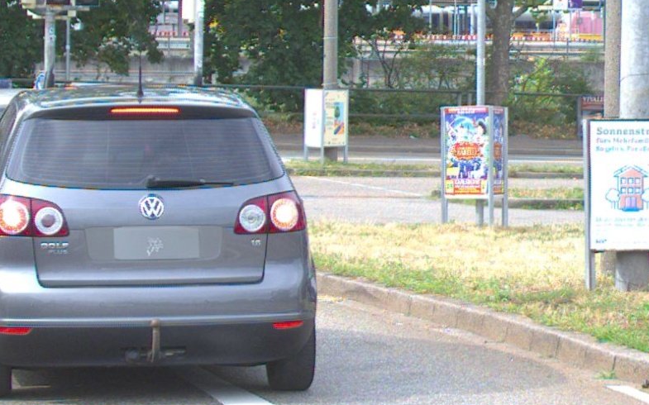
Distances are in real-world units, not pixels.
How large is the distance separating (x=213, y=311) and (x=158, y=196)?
0.62 meters

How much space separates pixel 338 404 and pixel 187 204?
1.36 metres

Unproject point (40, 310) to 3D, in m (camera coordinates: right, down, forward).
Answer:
(-1.36, 0.51, 13.70)

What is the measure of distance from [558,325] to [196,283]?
396cm

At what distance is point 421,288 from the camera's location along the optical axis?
64.8 feet

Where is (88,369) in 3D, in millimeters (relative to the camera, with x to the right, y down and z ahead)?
(-1129, 795, 13720)

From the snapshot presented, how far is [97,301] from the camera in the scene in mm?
13717

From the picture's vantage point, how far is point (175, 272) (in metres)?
13.8

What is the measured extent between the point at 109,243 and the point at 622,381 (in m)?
3.14

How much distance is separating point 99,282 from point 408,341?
4183mm

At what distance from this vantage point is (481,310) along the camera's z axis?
1821 cm

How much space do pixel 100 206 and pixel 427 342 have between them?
4.23 metres

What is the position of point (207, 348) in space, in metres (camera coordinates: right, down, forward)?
(-0.56, 0.70, 13.70)

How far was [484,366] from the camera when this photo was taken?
52.8 feet

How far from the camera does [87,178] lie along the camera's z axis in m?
15.2

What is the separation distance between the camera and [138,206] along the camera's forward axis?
13741 millimetres

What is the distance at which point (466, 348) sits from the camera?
56.4ft

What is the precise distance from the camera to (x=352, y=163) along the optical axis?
43758 millimetres
